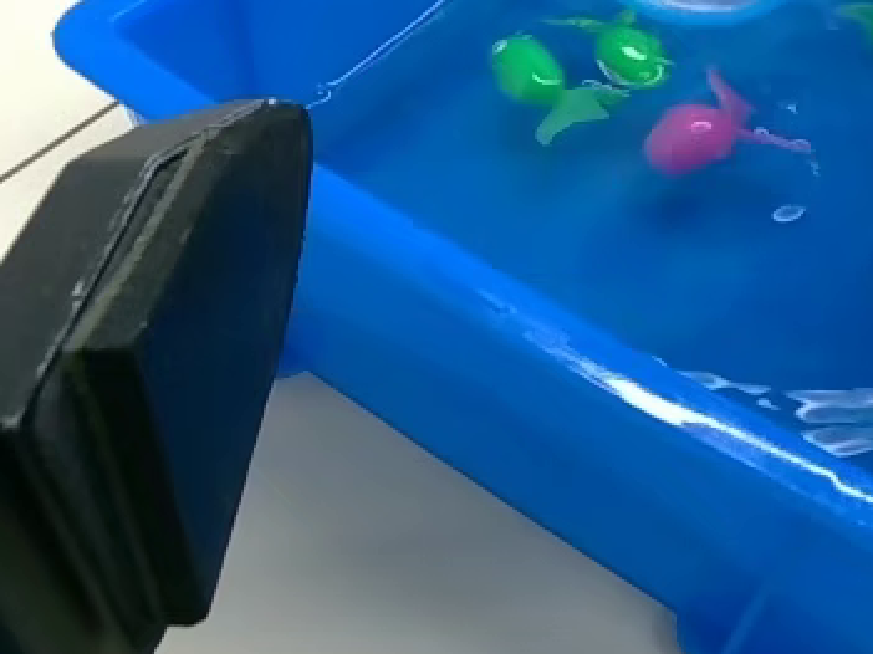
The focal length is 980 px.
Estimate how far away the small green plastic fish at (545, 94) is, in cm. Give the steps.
True size ≈ 2.9 cm
Edge pixels: (490, 61), (588, 120)
Apparent size = √((588 − 490)² + (120 − 61)²) = 114 px
Distance = focal length × true size ÷ apparent size = 980 × 2.9 ÷ 114 = 24.9 cm
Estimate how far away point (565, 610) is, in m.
0.176
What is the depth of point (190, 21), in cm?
18.5
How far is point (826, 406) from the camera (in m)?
0.202
